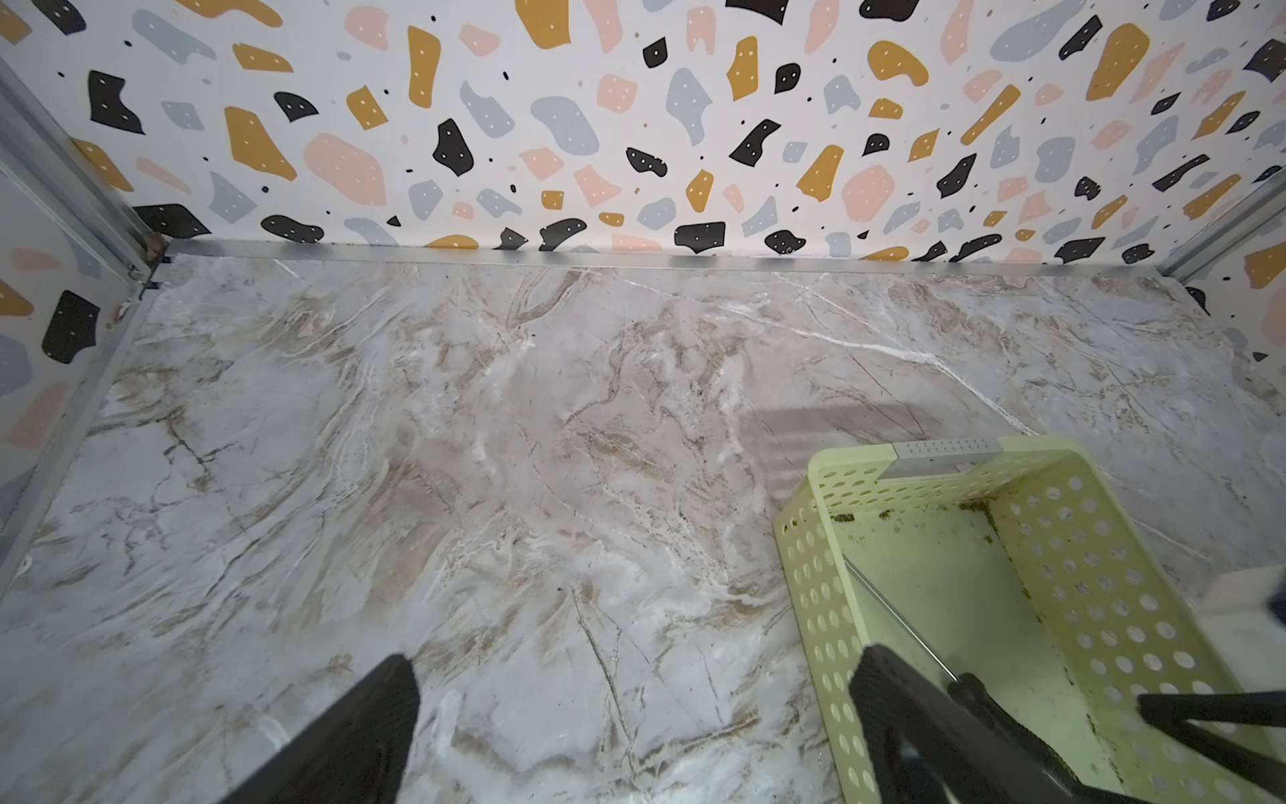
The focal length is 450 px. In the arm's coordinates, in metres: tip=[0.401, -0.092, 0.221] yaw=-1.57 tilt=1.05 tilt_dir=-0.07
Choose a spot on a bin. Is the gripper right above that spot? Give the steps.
Bin: pixel (821, 501)
Where the gripper would land: (587, 718)
Error right in the picture ≈ 0.128 m
Error up in the picture ≈ 0.097 m
Picture right, in the arm's axes = (cos(yaw), sin(yaw)) = (cos(-1.57), sin(-1.57)) = (0.001, -1.000)
Picture up, in the arm's axes = (-sin(yaw), cos(yaw)) = (1.000, 0.001)
Move = error right × picture right + error up × picture up = 0.128 × (0.001, -1.000) + 0.097 × (1.000, 0.001) = (0.097, -0.128) m
Goal = tip + move = (0.401, -0.092) + (0.097, -0.128) = (0.498, -0.220) m
Distance to move = √(0.097² + (-0.128)²) = 0.161 m
Lined up (within 0.02 m)? 0.161 ≥ 0.02, so no
